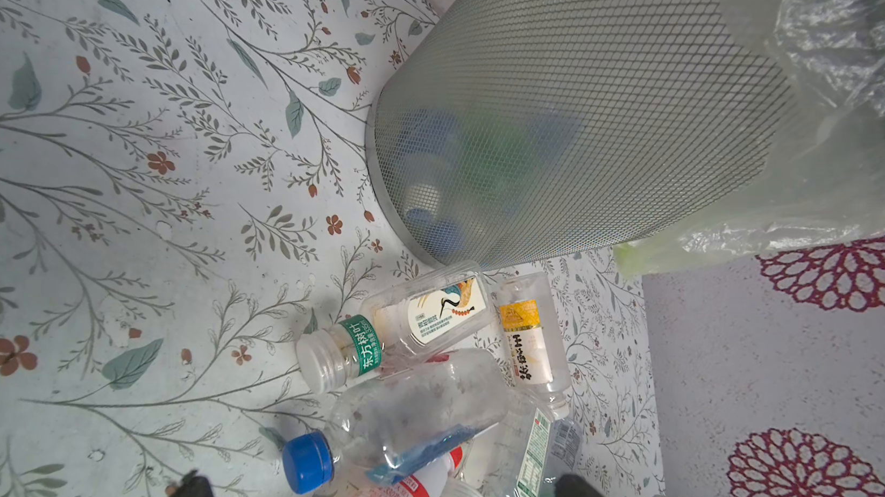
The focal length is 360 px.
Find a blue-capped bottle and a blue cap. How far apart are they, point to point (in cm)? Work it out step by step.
Blue-capped bottle: at (403, 417), depth ≈ 23.7 cm
Blue cap: at (306, 450), depth ≈ 22.0 cm
Offset across the image ≈ 6.1 cm
Depth offset = 23.7 - 22.0 = 1.7 cm
Total distance = √(offset across the image² + depth offset²) = √(6.1² + 1.7²) = 6.3 cm
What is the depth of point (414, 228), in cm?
33.3
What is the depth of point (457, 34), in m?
0.26
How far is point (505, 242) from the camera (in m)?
0.30
